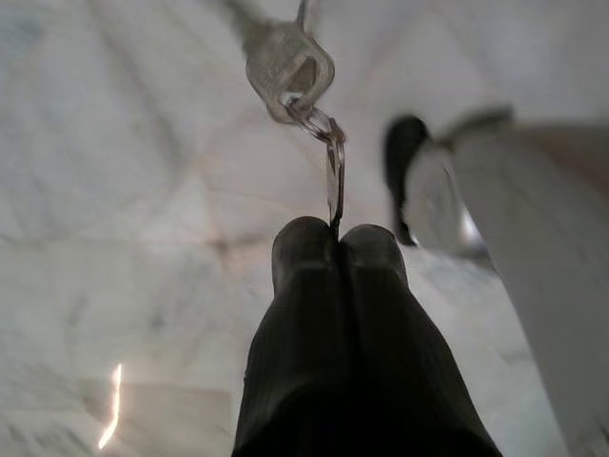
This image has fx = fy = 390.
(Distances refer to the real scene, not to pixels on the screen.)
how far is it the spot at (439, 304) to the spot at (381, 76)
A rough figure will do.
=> Estimated: 381 mm.
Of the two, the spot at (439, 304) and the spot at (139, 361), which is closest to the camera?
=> The spot at (439, 304), by the look of it.
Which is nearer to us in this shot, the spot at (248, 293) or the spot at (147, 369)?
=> The spot at (248, 293) is nearer.
